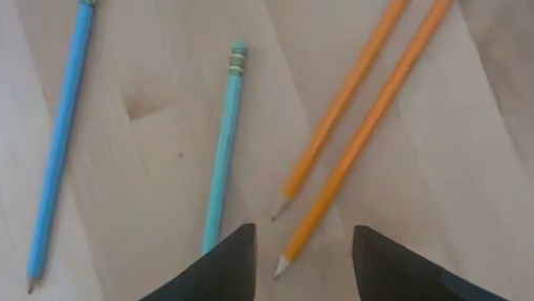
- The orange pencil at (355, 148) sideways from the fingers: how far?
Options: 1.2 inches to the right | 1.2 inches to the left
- 1.2 inches to the right
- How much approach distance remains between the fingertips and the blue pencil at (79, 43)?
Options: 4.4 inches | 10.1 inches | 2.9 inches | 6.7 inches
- 4.4 inches
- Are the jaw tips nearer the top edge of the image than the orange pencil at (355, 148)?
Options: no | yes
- no
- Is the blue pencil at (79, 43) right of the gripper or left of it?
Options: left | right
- left
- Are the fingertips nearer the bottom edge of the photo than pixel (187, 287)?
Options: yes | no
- no
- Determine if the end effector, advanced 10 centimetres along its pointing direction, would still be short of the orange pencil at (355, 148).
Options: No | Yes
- No
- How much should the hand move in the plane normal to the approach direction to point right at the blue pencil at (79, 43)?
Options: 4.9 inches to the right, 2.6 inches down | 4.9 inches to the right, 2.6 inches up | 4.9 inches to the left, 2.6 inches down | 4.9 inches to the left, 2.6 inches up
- 4.9 inches to the left, 2.6 inches up
